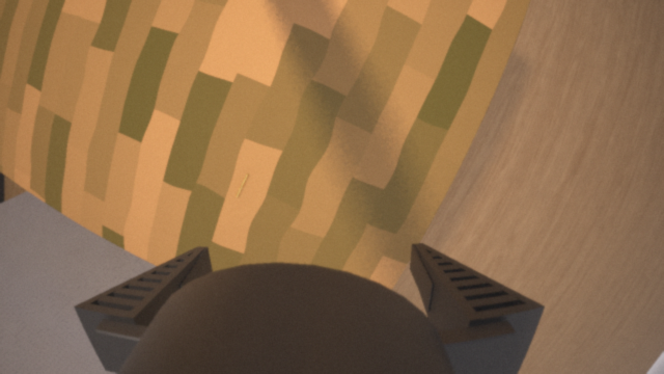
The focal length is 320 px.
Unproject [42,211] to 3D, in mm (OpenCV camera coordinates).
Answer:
(-964, 81, 774)

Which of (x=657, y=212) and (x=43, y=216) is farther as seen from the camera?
(x=657, y=212)

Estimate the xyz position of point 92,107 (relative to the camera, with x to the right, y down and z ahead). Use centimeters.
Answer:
(-33.7, -11.2, 36.2)

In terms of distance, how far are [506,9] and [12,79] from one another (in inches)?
30.38

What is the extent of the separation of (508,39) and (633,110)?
1.693 metres

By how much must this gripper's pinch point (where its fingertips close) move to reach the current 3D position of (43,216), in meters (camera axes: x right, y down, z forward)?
(-0.930, 0.066, 0.626)

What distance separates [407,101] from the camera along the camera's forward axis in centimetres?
37.7

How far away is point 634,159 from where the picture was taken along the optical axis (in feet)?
4.249

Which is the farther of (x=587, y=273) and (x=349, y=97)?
(x=587, y=273)

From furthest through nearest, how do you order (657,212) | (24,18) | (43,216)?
(657,212)
(43,216)
(24,18)

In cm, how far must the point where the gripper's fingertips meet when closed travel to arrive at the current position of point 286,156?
27.2

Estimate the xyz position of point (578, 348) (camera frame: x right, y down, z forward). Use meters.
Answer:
(1.807, 1.183, 1.690)

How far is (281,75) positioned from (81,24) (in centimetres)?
31.9

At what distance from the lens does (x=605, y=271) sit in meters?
1.499

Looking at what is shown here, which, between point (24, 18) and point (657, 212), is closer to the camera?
point (24, 18)

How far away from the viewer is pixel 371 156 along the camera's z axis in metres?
0.395

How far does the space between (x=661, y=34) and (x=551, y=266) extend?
1.625 m

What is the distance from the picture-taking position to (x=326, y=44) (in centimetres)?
35.6

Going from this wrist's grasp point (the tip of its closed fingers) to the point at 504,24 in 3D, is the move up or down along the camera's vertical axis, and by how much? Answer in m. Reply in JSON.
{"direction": "up", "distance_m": 0.244}

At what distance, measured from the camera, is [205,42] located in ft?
1.144

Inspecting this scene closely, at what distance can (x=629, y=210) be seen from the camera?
1.385 m

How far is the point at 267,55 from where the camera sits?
35.7 cm

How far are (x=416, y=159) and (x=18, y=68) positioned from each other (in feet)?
2.136

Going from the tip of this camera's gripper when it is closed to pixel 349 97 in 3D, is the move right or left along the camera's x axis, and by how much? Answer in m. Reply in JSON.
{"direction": "right", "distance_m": 0.030}

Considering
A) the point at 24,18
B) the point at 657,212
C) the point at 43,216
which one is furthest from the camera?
the point at 657,212

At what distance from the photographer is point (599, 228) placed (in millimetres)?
1404

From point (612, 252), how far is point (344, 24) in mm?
2145
